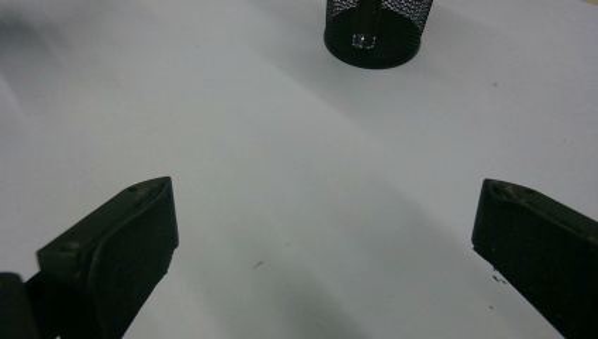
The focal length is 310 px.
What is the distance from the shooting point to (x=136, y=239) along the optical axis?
0.069m

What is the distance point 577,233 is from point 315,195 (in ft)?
0.442

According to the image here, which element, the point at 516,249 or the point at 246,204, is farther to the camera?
the point at 246,204

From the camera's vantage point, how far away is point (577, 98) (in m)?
0.227

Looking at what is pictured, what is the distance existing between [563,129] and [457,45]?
0.106 m

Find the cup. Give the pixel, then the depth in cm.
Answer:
(373,31), 22.8 cm

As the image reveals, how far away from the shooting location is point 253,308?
0.155 meters

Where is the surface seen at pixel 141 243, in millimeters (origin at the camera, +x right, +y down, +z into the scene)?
(-36, 17, 70)

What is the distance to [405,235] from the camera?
0.571 feet

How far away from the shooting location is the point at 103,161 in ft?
0.677

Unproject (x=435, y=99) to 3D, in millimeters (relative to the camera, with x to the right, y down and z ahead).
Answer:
(104, -53, 230)

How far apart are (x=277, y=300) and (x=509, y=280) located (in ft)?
0.356

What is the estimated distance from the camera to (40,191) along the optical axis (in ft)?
0.639

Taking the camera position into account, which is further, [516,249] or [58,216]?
[58,216]

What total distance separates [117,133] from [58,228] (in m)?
0.074

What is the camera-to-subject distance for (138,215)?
0.069 meters

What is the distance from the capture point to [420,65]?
0.823 ft
